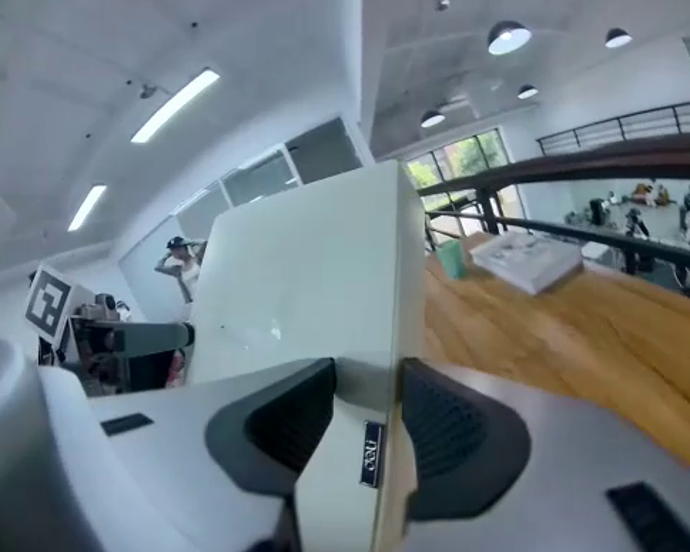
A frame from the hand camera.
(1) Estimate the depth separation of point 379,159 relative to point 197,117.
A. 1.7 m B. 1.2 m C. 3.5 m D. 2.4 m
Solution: D
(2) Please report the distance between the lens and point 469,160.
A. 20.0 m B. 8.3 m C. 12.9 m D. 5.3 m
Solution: D
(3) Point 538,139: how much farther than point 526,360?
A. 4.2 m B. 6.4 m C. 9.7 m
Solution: A
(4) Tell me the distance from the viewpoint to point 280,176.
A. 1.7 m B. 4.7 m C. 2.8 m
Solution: C
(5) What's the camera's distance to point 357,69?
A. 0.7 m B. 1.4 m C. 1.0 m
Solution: B
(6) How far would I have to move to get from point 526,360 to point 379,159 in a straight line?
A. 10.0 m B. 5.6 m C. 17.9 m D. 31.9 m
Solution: B
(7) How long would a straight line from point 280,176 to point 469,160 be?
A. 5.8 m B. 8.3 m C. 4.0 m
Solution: A
